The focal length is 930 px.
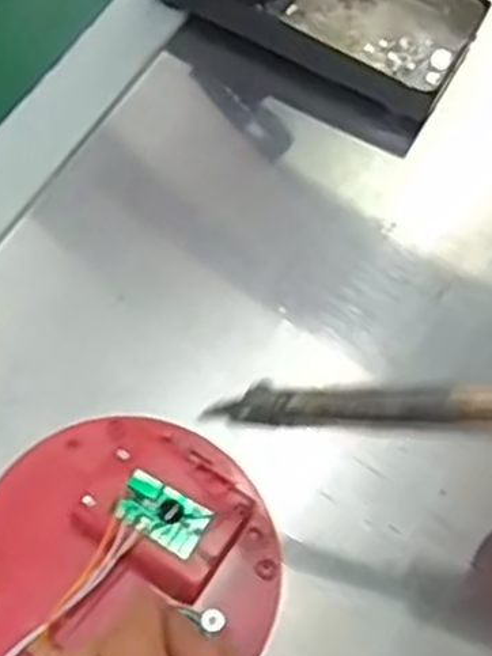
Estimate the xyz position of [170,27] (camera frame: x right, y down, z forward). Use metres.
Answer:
(-0.040, -0.158, 0.491)

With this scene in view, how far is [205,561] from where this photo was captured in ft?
1.168

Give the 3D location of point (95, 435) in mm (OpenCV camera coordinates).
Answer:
(-63, 45, 387)

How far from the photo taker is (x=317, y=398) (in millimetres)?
294

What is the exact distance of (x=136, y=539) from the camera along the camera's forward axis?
35.5 centimetres

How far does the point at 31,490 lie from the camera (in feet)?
1.233

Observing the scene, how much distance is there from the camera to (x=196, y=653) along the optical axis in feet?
0.994

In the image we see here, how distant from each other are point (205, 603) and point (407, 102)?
10.19 inches

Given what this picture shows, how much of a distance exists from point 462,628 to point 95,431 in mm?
237

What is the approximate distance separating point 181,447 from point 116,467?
0.030m

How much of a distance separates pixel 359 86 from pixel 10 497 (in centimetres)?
26.2

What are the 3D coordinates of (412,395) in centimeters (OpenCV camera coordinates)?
(5.1, 2.1, 28.8)

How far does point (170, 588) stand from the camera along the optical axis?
0.360m

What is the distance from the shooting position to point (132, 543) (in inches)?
13.95

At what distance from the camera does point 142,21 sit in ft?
1.615

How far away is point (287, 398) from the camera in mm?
296
